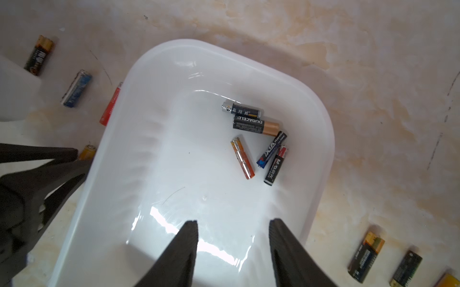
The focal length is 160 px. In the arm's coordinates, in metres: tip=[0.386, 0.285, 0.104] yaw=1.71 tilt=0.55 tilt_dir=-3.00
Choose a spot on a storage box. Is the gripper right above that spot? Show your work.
Storage box: pixel (119, 174)
Going straight down, the gripper lands at: (232, 197)
Error right in the image ≈ -0.096 m
Error up in the image ≈ 0.028 m
Image right, in the arm's axes = (cos(yaw), sin(yaw)) = (cos(1.71), sin(1.71)) = (-0.139, 0.990)
Image up, in the arm's axes = (-sin(yaw), cos(yaw)) = (-0.990, -0.139)
Move = error right × image right + error up × image up = -0.096 × (-0.139, 0.990) + 0.028 × (-0.990, -0.139) = (-0.014, -0.099) m
New position = tip + move = (0.386, 0.285) + (-0.014, -0.099) = (0.372, 0.186) m
Distance to move = √((-0.014)² + (-0.099)²) = 0.100 m
Lined up (within 0.02 m)? 0.100 ≥ 0.02, so no
